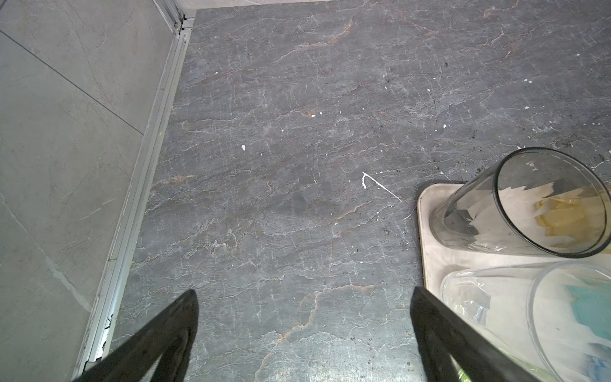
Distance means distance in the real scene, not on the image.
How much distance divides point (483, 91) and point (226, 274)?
0.496 meters

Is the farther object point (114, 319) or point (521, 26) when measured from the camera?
point (521, 26)

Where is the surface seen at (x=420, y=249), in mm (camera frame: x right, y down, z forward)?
(158, 88, 295)

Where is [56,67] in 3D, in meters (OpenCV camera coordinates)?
(-0.344, -0.146, 0.295)

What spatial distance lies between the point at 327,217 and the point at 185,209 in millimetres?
223

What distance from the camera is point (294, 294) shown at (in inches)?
11.31

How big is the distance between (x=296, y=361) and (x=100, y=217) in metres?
0.374

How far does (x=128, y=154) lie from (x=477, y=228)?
1.788 feet

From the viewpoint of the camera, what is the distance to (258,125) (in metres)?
0.374

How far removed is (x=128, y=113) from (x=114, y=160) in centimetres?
9.0

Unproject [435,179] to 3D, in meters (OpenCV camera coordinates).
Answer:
(0.196, -0.003, 0.323)

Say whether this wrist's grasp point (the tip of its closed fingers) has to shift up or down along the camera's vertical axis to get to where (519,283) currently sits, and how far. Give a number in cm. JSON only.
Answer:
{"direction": "down", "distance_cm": 2.2}

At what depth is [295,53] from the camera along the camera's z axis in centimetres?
41.9

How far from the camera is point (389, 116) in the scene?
0.361 metres

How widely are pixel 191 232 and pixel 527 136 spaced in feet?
1.763

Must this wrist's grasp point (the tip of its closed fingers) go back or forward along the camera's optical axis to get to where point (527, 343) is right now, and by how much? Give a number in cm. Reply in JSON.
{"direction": "forward", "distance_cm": 5.1}

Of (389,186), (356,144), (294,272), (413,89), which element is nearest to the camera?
(294,272)

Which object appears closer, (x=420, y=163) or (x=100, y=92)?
(x=420, y=163)

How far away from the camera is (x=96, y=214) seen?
1.148 feet

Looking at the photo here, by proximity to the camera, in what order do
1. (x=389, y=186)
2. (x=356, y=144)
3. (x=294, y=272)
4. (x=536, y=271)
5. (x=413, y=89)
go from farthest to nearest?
(x=413, y=89)
(x=356, y=144)
(x=389, y=186)
(x=294, y=272)
(x=536, y=271)

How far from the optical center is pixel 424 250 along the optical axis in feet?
0.947

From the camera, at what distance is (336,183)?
1.087 feet

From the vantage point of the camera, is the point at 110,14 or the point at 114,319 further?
the point at 110,14

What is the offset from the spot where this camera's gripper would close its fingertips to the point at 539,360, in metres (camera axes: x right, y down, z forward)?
(0.153, 0.059, 0.046)

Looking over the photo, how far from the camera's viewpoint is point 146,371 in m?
0.067

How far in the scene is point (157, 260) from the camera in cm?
31.5

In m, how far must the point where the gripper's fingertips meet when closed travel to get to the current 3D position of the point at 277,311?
0.222
